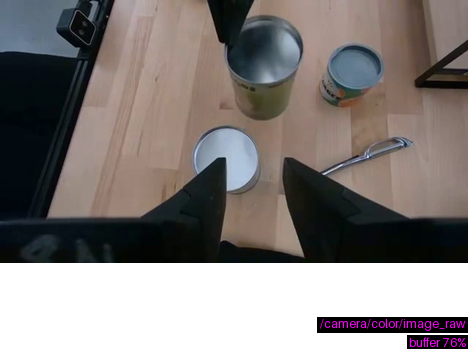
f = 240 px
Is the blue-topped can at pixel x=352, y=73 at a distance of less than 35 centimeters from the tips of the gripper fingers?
Yes.
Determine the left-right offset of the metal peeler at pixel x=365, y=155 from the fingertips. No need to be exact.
Right by 16 centimeters.
